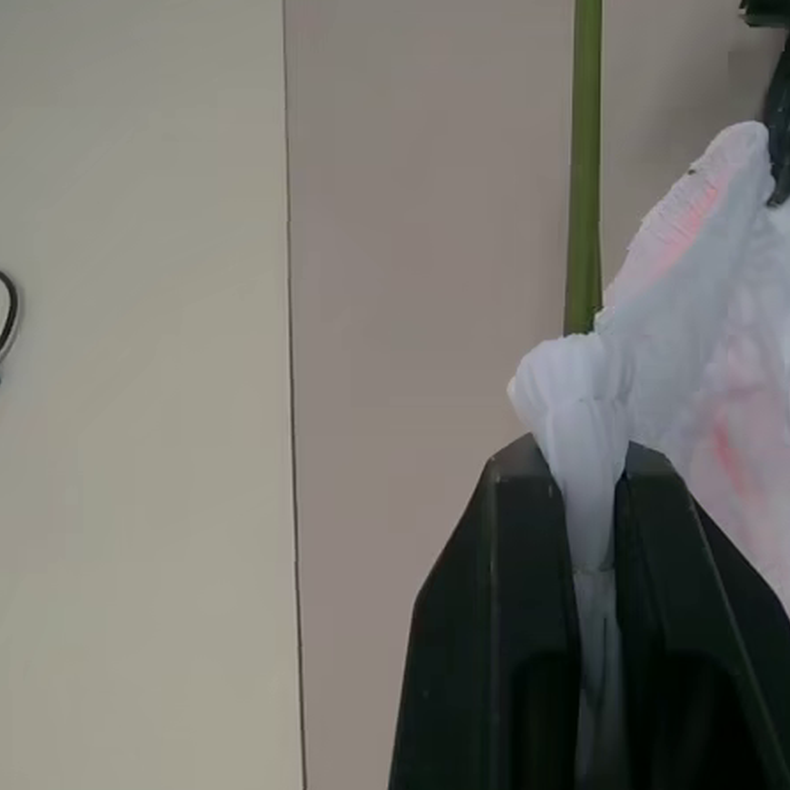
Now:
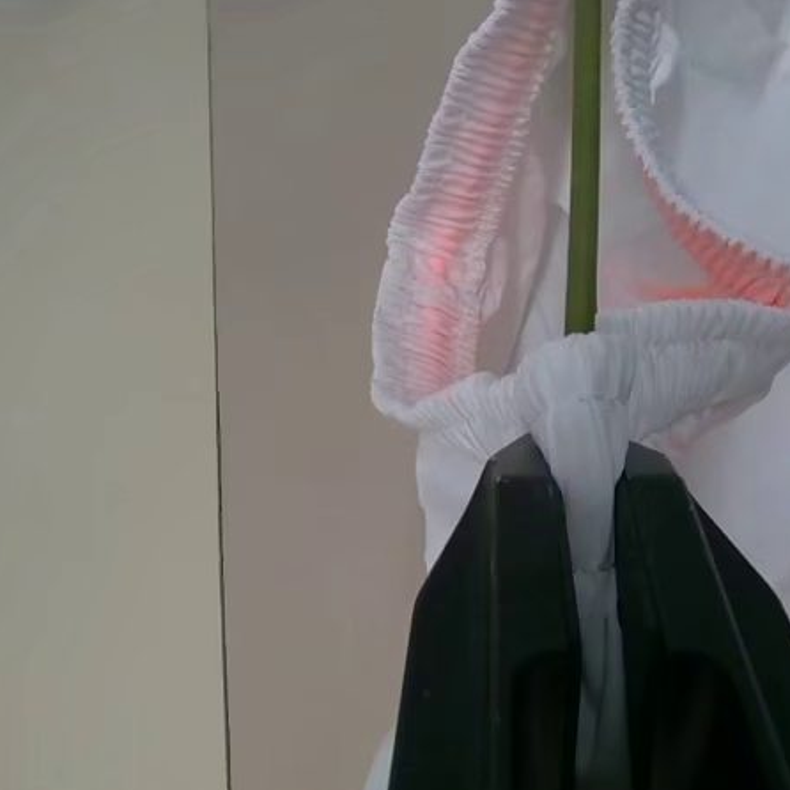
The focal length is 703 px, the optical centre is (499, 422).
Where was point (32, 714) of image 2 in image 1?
[80, 596]
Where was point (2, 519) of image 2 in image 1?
[56, 421]
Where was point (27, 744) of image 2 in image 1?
[75, 621]
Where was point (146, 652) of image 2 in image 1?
[183, 547]
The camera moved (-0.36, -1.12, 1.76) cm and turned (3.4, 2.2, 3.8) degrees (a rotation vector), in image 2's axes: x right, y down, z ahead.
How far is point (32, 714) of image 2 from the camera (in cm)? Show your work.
Same point in image 1: (80, 596)
Lens distortion: too large to triangulate
Depth by eye ≈ 29.7 cm
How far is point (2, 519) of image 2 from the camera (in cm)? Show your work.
Same point in image 1: (56, 421)
Lens distortion: too large to triangulate
Depth by eye ≈ 34.6 cm
